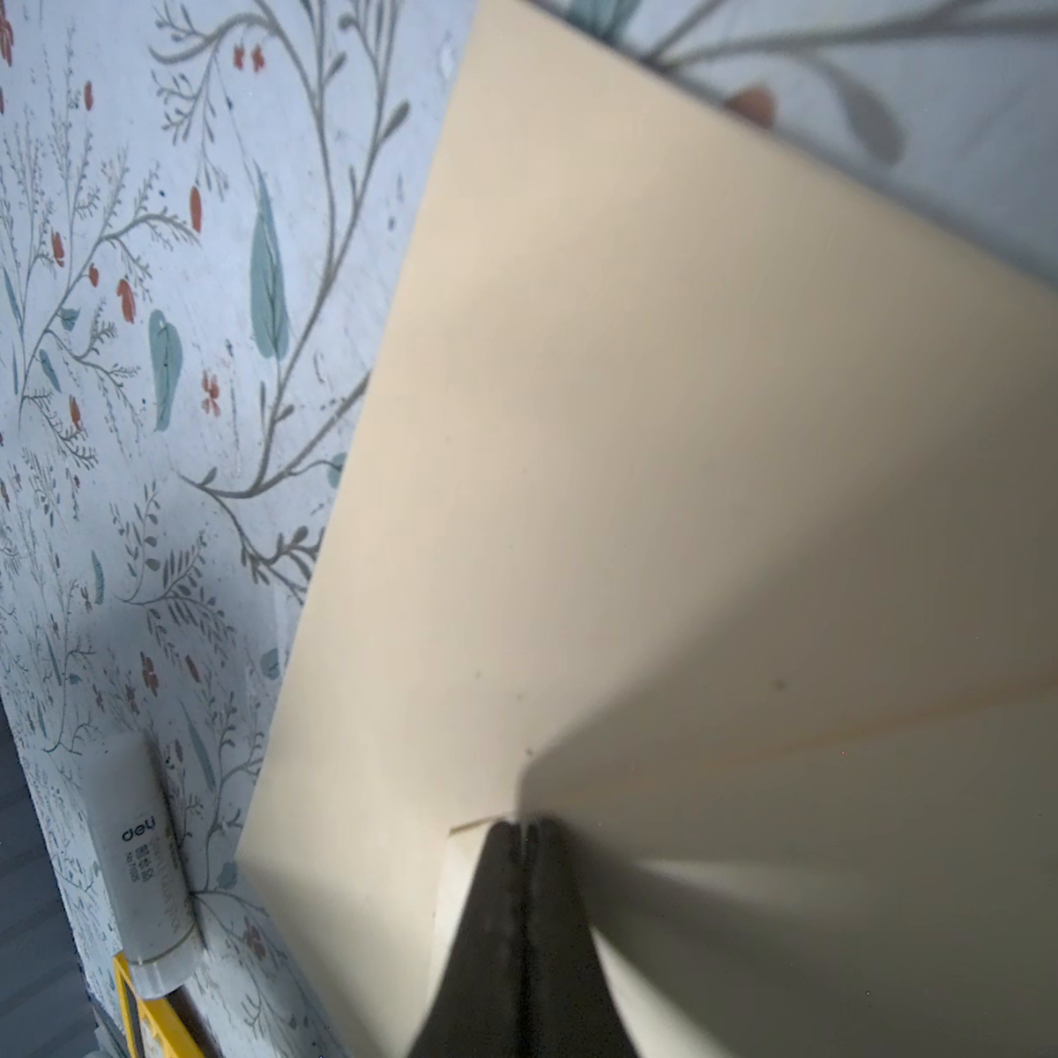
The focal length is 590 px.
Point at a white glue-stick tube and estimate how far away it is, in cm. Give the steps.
Position in the image: (119, 780)
Edges: (107, 741), (174, 989)
Span in the image = sqrt((174 - 107)^2 + (989 - 741)^2) = 257 px
True span: about 9.9 cm
Depth = focal length * true span / span in the image = 590 * 9.9 / 257 = 22.7 cm
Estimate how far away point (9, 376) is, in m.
0.271
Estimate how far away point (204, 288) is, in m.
0.134
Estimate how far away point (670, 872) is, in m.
0.080
